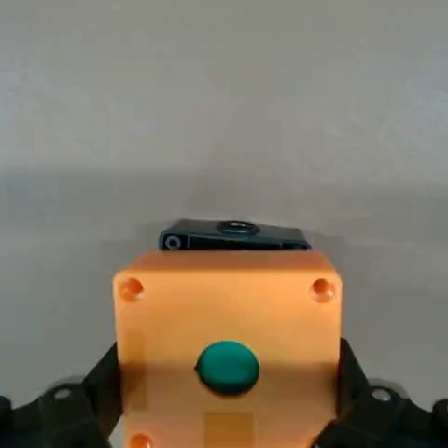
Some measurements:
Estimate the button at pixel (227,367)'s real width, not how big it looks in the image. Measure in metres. 0.021 metres
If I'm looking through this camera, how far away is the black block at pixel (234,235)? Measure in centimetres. 17.0 centimetres
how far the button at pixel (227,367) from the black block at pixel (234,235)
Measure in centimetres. 6.3 centimetres
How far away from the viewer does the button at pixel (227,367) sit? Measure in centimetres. 12.6 centimetres
